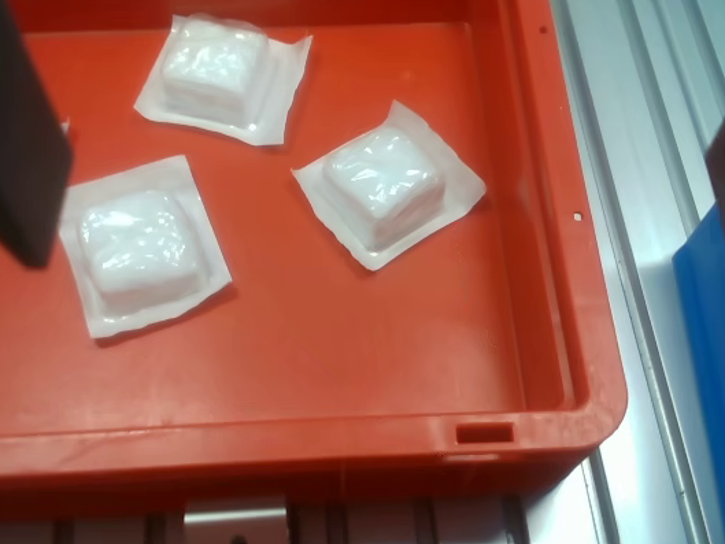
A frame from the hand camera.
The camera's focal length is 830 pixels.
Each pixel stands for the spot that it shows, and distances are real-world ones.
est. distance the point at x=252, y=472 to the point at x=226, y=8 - 11.1in
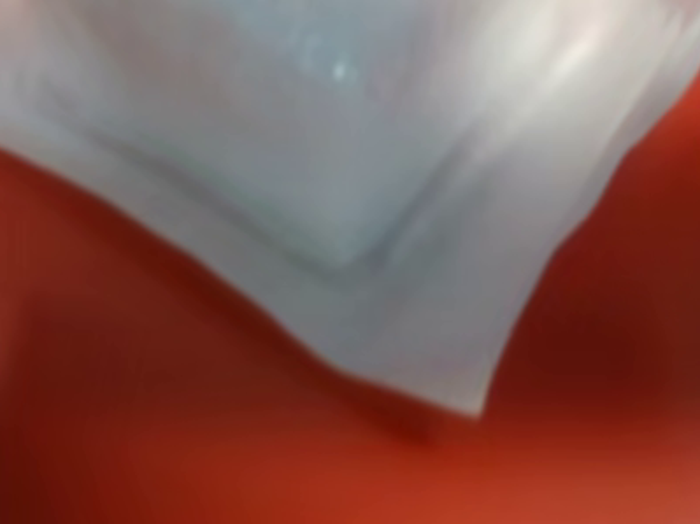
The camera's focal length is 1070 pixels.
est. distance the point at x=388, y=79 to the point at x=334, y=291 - 0.9in
